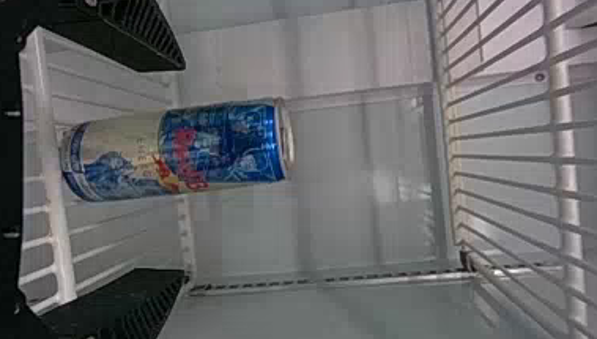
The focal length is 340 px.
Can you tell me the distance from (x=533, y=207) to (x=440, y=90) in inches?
6.32

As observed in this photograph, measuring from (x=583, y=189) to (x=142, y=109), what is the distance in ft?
1.524

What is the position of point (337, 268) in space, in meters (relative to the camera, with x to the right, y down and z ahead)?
(0.042, 0.107, 0.367)

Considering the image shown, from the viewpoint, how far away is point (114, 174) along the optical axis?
200mm

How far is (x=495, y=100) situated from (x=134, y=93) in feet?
1.211

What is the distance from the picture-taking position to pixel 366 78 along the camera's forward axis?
34.9cm

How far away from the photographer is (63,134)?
0.698 feet

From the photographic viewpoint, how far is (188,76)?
36.6 centimetres

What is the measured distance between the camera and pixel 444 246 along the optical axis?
13.95 inches

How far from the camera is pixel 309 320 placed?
268mm

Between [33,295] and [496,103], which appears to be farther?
[33,295]

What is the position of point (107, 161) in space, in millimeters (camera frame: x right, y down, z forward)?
(-109, -5, 198)

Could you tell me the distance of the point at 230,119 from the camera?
19.3 cm

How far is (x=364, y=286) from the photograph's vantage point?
1.066 feet

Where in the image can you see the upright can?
[183,150]

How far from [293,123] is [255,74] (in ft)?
0.211

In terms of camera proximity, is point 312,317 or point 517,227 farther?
point 517,227
